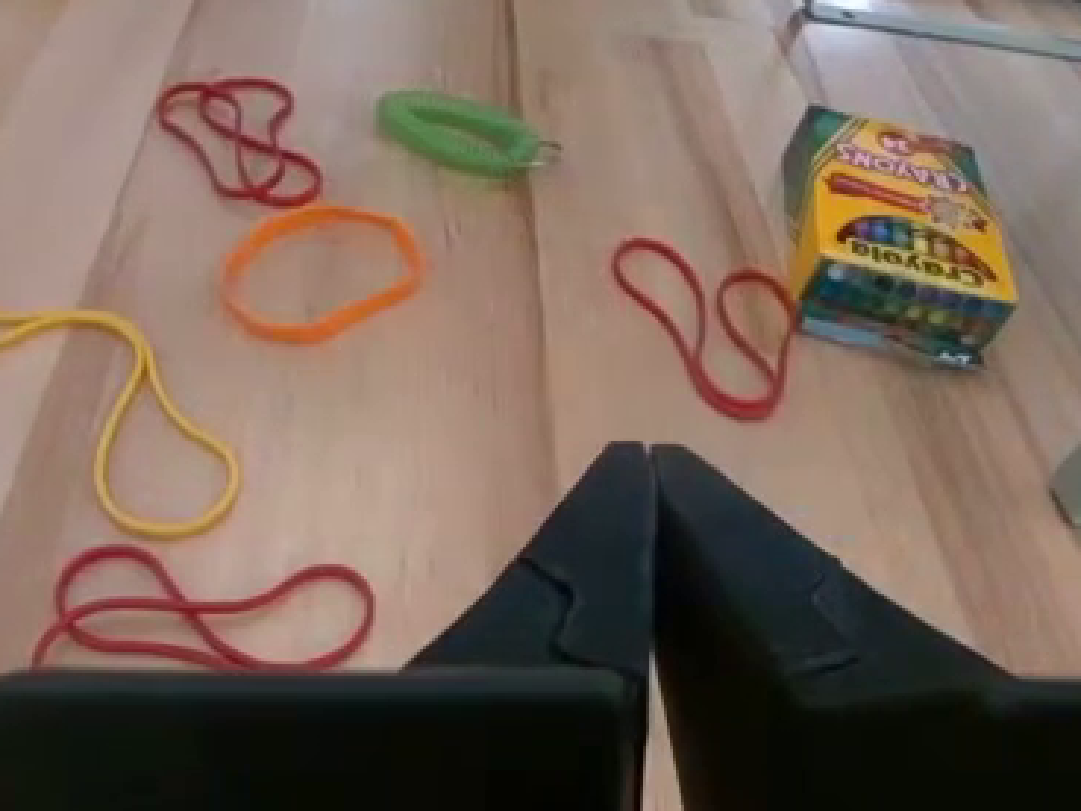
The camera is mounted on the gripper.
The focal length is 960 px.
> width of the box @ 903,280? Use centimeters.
7.8 cm
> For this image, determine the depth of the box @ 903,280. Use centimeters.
32.5 cm
